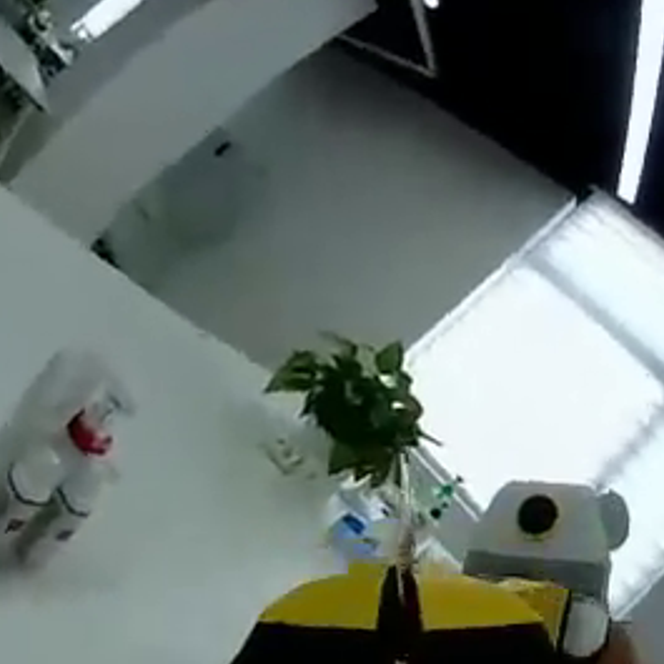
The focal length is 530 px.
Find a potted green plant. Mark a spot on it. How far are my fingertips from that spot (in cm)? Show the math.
Where the fingertips would meet: pixel (381, 530), depth: about 12.4 cm
Potted green plant: pixel (354, 387), depth: about 111.0 cm
Forward = object depth - fingertip depth = 111.0 - 12.4 = 98.6 cm
Right of the fingertips: about -7.7 cm
Down from the fingertips: about 7.8 cm
Straight-line distance = sqrt(forward^2 + right^2 + down^2) = sqrt(98.6^2 + (-7.7)^2 + 7.8^2) = 99.2 cm
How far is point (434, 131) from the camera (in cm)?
318.6
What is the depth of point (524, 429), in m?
2.473
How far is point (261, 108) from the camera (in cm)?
355.0
